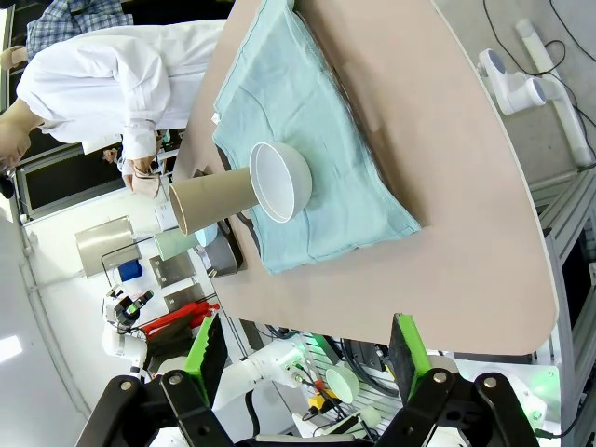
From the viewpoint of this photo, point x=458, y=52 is 234 mm away.
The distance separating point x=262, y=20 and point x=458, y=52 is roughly 306 mm.
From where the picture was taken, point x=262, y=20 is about 421 mm away.
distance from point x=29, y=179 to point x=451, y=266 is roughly 5071 mm
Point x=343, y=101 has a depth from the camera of 339 mm.
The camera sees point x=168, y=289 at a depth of 4129 mm.
